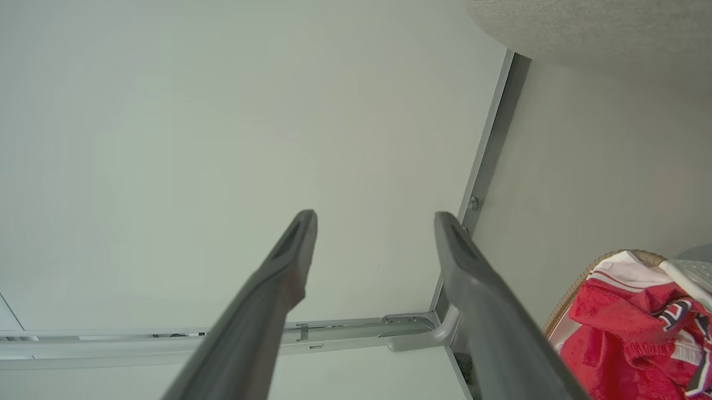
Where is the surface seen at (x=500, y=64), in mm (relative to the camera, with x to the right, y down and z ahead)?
(298, -280, 599)

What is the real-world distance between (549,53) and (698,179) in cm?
28.0

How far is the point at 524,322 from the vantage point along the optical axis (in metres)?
0.065

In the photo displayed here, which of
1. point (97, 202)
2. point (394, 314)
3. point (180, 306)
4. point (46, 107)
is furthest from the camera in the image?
point (394, 314)

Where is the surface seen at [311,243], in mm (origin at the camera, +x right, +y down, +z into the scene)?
(-15, 15, 100)

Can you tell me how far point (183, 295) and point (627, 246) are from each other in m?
0.934

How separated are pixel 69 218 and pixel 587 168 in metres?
1.016

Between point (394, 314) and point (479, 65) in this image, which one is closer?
point (479, 65)

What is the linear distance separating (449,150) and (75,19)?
0.730 m

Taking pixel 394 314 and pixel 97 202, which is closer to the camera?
pixel 97 202

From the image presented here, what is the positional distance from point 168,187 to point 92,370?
0.496 meters

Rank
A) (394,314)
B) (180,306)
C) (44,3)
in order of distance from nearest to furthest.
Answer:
(44,3) → (180,306) → (394,314)

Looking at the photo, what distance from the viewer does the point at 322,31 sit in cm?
53.6

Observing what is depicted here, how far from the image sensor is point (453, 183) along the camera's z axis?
0.727 meters

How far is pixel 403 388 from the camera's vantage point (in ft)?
2.346

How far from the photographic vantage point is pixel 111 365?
0.718m

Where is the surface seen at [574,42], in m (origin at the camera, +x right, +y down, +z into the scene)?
(0.165, -0.119, 0.213)

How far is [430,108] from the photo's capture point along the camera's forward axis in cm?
62.9

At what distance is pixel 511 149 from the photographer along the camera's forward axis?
2.269ft

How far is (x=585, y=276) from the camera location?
1.102 ft

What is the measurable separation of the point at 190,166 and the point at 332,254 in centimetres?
38.8

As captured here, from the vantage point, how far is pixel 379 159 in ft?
2.208

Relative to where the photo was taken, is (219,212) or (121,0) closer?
(121,0)
